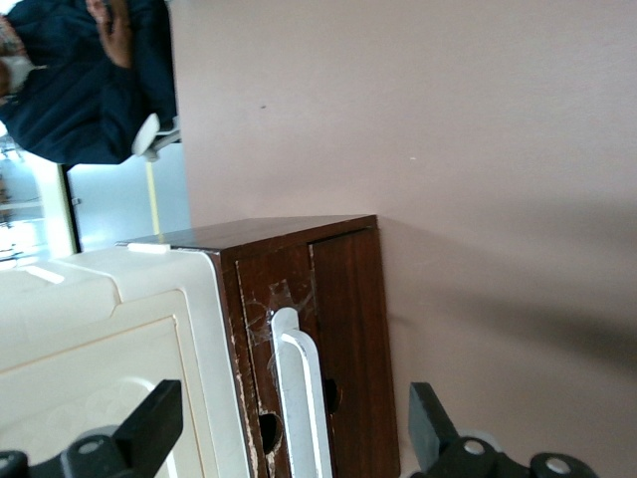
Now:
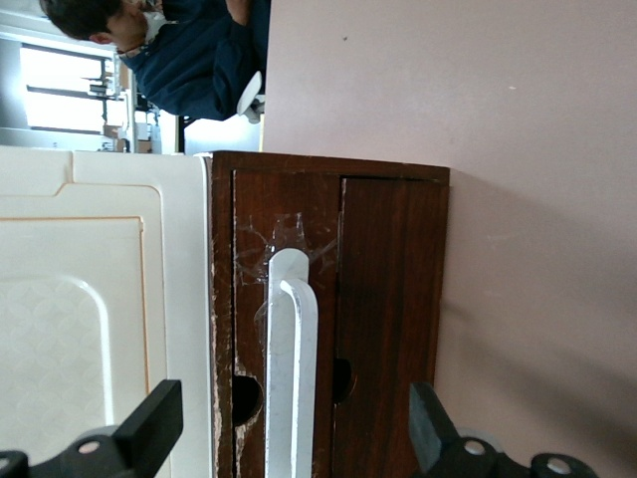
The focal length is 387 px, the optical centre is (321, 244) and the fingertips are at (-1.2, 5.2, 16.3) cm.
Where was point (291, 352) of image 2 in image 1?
[299, 386]
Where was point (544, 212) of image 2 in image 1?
[451, 243]
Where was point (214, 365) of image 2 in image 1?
[245, 413]
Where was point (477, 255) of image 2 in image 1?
[408, 277]
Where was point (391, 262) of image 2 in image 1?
[350, 296]
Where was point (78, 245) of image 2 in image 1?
[131, 351]
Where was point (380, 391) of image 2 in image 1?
[359, 395]
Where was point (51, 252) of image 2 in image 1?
[112, 362]
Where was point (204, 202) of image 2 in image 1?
[216, 290]
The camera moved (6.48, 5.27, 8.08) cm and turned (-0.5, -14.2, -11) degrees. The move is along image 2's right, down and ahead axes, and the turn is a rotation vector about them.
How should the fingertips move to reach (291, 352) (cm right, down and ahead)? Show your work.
In image 1: (299, 386)
Lens distortion: small
Corrected for the turn = (299, 386) rotated by (0.5, 14.2, 11) degrees = (368, 386)
Disparity in x = 368 - 291 = 77 px
Pixels from centre = 368 - 321 = 47 px
Depth = (focal length * move right - pixels from centre * move ahead) / disparity = (387 * 6.48 - 47 * 8.08) / 77 = (2507.76 - 379.76) / 77 = 2128 / 77 = 27.6 cm
Right of the camera = (x - centre x) * depth / focal length = (291 - 321) * 27.6 / 387 = -2.1 cm
Down from the camera = (y - centre y) * depth / focal length = (352 - 244) * 27.6 / 387 = 7.7 cm
From the fingertips = (right, down, depth) - fingertips = (-2.1, 7.7, 27.6) - (-1.2, 5.2, 16.3) = (-0.9, 2.5, 11.3) cm
If I closed now, would that point be between the fingertips? no
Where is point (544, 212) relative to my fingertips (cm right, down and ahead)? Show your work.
In image 1: (451, 243)
Lens distortion: small
Corrected for the turn = (451, 243) rotated by (0.5, 14.2, 11) degrees = (567, 277)
Disparity in y = 277 - 212 = 65 px
Pixels from centre = 277 - 244 = 33 px
Depth = (focal length * move down - pixels from centre * move ahead) / disparity = (387 * 5.27 - 33 * 8.08) / 65 = (2039.49 - 266.64) / 65 = 1772.85 / 65 = 27.3 cm
Right of the camera = (x - centre x) * depth / focal length = (544 - 321) * 27.3 / 387 = 15.7 cm
Down from the camera = (y - centre y) * depth / focal length = (212 - 244) * 27.3 / 387 = -2.3 cm
From the fingertips = (right, down, depth) - fingertips = (15.7, -2.3, 27.3) - (-1.2, 5.2, 16.3) = (16.9, -7.5, 11.0) cm
If I closed now, would that point be between the fingertips? no
